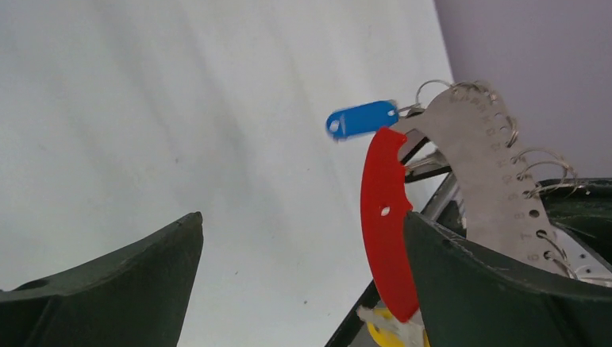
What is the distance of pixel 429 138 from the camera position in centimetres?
20.1

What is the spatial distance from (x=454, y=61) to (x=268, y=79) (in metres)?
0.53

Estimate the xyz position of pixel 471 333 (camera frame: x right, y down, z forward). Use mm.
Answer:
(43, 42, 88)

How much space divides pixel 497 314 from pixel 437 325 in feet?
0.13

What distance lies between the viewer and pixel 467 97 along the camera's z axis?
19.6cm

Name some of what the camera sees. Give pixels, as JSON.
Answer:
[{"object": "keyring", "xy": [382, 215]}]

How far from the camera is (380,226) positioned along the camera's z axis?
191 millimetres

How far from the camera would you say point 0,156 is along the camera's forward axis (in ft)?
0.59

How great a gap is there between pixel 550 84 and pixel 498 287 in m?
0.71

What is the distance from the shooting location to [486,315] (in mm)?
81

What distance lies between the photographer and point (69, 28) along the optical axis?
8.13 inches

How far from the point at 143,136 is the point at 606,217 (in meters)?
0.27

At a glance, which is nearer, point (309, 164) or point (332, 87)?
point (309, 164)

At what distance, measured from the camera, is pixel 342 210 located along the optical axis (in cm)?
39.0

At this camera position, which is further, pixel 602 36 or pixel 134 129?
pixel 602 36

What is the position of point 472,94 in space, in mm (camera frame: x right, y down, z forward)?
(96, -46, 195)

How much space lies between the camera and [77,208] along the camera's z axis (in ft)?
0.66

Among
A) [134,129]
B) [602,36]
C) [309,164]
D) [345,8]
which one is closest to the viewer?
[134,129]
